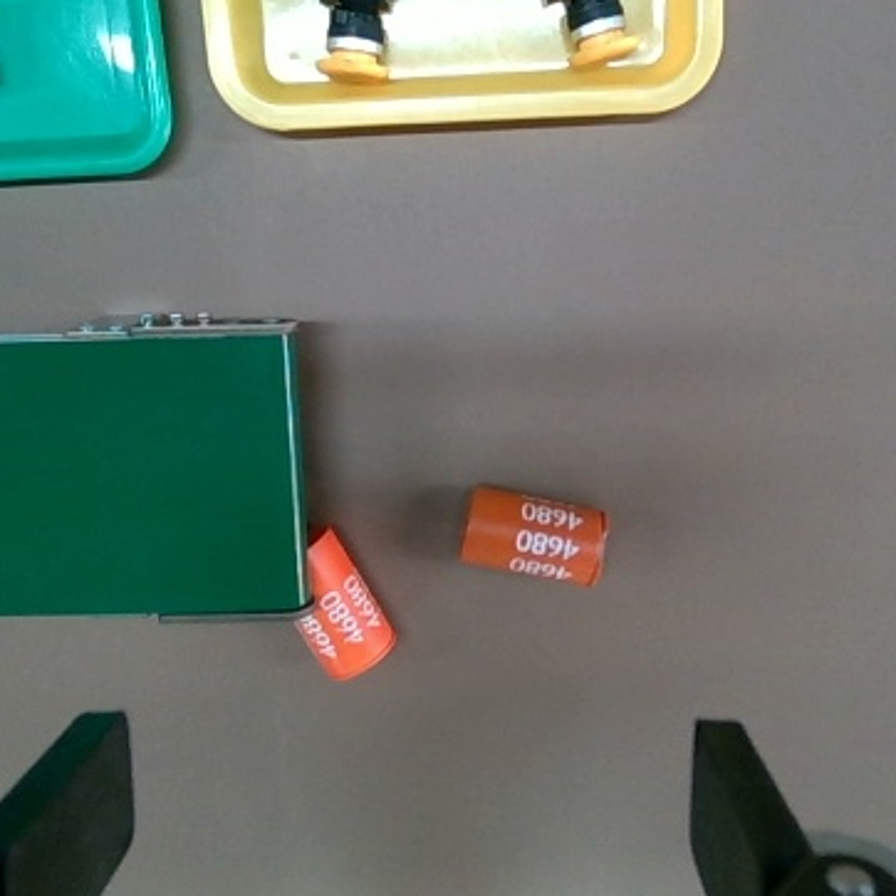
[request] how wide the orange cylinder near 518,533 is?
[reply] 4.5 centimetres.
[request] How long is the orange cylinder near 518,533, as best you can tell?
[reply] 7.7 centimetres.
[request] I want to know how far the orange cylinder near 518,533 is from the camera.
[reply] 53.8 centimetres.
